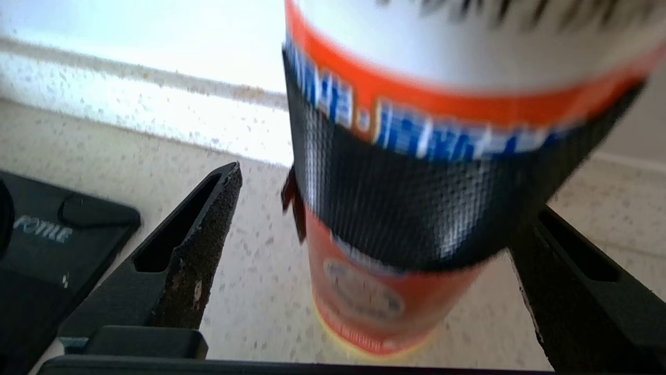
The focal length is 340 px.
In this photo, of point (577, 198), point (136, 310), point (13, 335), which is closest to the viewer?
point (136, 310)

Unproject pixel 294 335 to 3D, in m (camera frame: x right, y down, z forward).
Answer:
(-0.016, 0.057, 0.135)

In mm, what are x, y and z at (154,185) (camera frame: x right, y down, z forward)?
(-96, -3, 180)

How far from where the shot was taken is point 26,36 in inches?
8.73

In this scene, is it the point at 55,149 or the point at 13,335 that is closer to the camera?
the point at 13,335

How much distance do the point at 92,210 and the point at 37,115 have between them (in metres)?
0.10

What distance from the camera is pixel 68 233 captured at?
0.516 ft

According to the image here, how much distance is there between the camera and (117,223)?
16.1 centimetres

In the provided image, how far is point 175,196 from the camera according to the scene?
17.7cm

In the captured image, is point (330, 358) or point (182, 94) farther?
point (182, 94)

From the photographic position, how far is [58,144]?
19.7 cm

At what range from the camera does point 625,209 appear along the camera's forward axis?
0.18m

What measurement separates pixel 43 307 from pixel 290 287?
0.10 meters

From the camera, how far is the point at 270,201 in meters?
0.18

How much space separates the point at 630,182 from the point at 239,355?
20.9 centimetres

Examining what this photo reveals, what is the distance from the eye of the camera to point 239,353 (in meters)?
0.13

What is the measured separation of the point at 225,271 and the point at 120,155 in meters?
0.10

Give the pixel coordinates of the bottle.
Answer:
(417, 156)
